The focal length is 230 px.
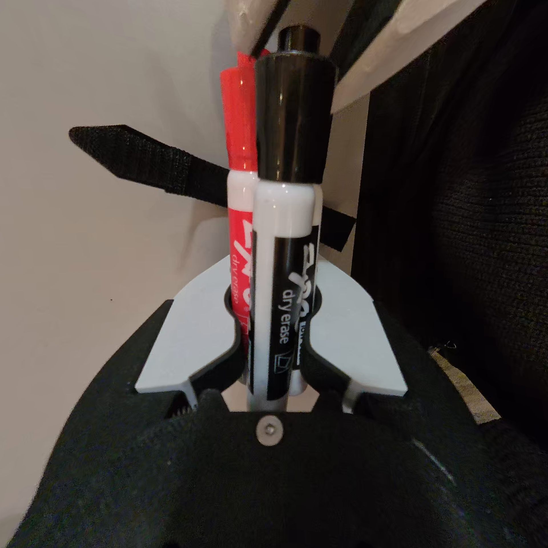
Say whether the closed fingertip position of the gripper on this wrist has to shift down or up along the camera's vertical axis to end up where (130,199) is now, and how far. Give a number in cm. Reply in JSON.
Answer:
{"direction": "up", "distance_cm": 3.5}

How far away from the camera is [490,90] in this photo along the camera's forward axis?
0.582 feet

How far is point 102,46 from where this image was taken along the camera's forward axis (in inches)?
4.33

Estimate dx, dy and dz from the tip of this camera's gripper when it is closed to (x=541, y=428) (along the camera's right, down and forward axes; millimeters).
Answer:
(200, 124, 26)

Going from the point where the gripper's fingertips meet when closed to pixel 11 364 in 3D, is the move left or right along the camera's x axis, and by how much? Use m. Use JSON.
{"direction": "left", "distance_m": 0.176}

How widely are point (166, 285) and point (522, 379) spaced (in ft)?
0.869

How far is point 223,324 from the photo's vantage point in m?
0.082

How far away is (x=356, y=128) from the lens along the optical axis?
0.142 meters

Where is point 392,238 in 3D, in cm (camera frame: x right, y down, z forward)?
(13.7, -4.1, 26.5)

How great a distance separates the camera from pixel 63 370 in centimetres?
16.3

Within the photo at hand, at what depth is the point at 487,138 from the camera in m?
0.173

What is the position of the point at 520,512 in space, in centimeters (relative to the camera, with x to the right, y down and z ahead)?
(16.4, 15.9, 15.3)

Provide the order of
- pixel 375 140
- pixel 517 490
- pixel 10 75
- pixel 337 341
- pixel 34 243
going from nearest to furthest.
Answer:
pixel 337 341 < pixel 10 75 < pixel 34 243 < pixel 517 490 < pixel 375 140

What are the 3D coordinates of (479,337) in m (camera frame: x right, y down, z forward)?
(0.178, 0.055, 0.199)

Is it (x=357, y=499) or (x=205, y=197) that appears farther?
(x=205, y=197)

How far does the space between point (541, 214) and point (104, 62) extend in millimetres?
260

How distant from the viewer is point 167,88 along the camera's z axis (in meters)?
0.120

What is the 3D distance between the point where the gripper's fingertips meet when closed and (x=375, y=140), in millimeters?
184

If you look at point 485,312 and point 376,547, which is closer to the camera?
point 376,547

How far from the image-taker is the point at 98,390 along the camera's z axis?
0.061 meters

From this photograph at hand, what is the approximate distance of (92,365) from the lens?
0.166 metres

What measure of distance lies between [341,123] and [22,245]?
7.90 inches

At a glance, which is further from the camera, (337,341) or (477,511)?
(337,341)

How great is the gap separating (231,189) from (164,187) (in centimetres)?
6.0

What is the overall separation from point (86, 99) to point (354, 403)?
0.178 metres

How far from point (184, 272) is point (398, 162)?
9.41 inches

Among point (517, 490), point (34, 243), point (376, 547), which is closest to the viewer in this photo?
point (376, 547)
